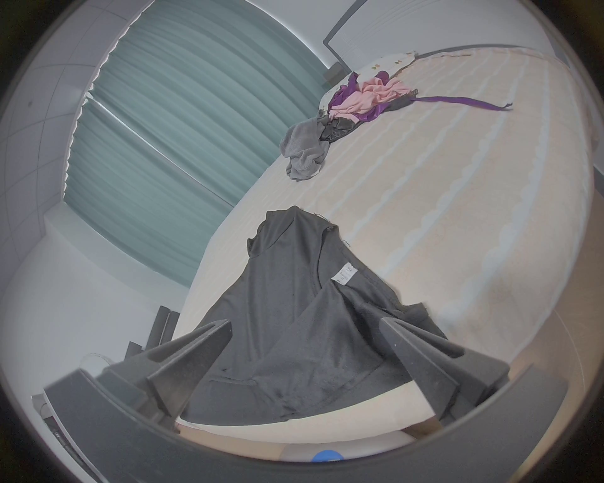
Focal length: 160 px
Question: What is the distance between the camera and the spot at pixel 156,230, in feet? Number only.
Answer: 5.5

Question: Work out how far the spot at pixel 189,143 is from the spot at pixel 282,377. In feet, please. Number only.
Answer: 6.2

Question: From where this photo was taken, how far away is the spot at pixel 173,286, in feet? Number only.
Answer: 6.9

Question: Compute the depth difference, the spot at pixel 189,143 minus the spot at pixel 282,377. In feet, please. Number only.
Answer: 3.6

Question: The spot at pixel 217,197 — depth, in feet? Number only.
Answer: 5.4

Question: What's the z-distance of the spot at pixel 197,223 from the camera, in feet? Number only.
Answer: 5.8

Question: Give the depth of the spot at pixel 231,209 relative to the camera. In feet, please. Number only.
Answer: 5.7

Question: I'd like to know the distance between the spot at pixel 156,230 and the spot at pixel 217,197. In feet, please. Number only.
Answer: 3.3

